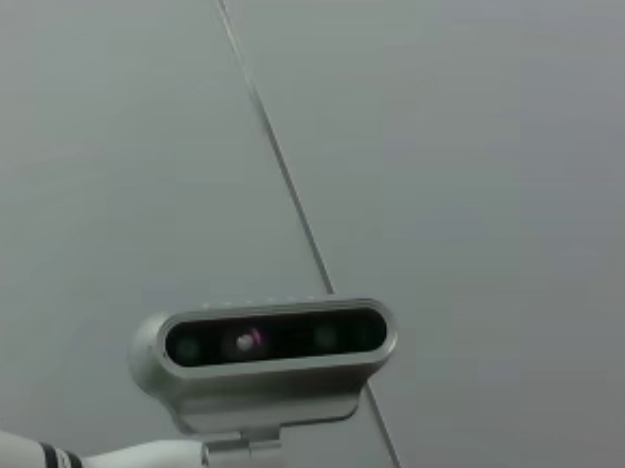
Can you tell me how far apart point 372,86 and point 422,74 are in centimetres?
3.1

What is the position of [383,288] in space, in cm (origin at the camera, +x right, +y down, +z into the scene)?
(4.1, 3.2, 75.4)

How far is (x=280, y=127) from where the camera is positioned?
2.474 ft

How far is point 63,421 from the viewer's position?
2.370ft

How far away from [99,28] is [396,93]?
176mm

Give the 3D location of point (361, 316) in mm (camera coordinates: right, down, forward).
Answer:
(20, 33, 515)

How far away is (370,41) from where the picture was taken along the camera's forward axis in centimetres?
76.6

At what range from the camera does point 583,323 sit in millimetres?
769

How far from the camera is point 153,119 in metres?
0.745

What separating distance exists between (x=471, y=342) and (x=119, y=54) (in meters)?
0.263

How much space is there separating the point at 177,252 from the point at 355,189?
11.0cm

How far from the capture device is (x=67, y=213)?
2.407 feet

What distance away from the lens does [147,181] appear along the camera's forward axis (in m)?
0.741

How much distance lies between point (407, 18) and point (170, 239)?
0.627ft

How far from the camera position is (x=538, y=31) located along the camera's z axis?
78.0cm

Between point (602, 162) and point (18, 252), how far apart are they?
34.5 centimetres

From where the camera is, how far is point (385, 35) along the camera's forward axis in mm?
767

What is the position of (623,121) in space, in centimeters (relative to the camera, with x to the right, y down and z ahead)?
(18.4, -6.7, 78.3)
